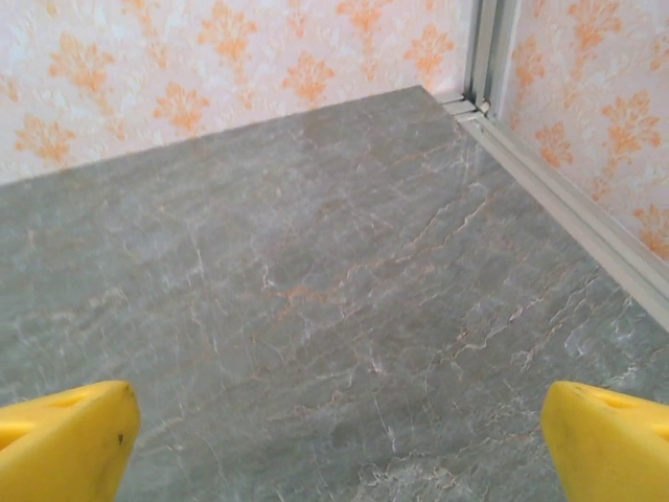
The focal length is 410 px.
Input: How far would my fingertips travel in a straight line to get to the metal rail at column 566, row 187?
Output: 351 millimetres
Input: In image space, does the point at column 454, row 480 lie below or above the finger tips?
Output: below
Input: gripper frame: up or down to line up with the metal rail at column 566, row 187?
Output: down
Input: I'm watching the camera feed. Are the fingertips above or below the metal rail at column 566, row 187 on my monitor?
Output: below
